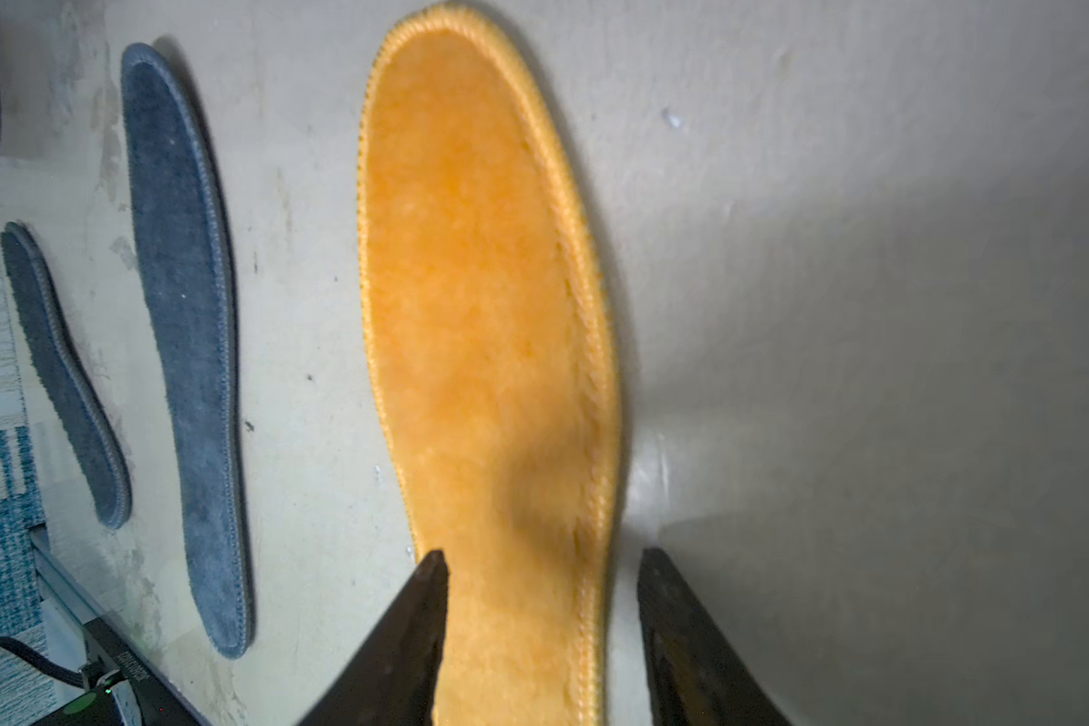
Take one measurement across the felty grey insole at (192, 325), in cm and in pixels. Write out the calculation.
Physical size ≈ 25.4 cm
Edge pixels: (155, 50), (237, 657)
Apparent size = √((237 - 155)² + (657 - 50)²) = 613 px
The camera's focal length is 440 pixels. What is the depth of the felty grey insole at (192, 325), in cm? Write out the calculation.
Depth = focal length × physical size / apparent size = 440 × 25.4 / 613 = 18.2 cm
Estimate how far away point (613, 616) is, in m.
0.105
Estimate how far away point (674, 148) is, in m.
0.085
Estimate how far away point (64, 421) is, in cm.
31.6
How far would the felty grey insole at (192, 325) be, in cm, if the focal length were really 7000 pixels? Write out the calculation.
Depth = focal length × physical size / apparent size = 7000 × 25.4 / 613 = 290.0 cm
